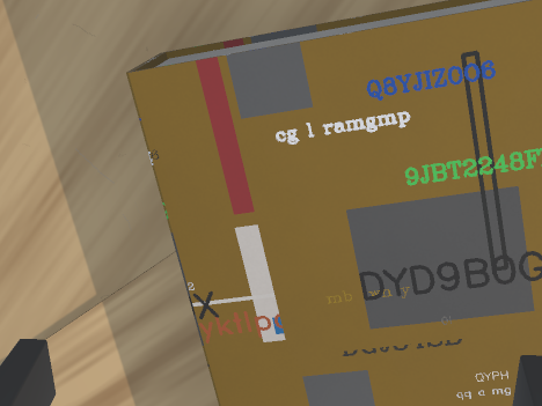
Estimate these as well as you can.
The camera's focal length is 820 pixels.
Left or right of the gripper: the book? right
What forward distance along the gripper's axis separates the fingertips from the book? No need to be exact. ~8 centimetres
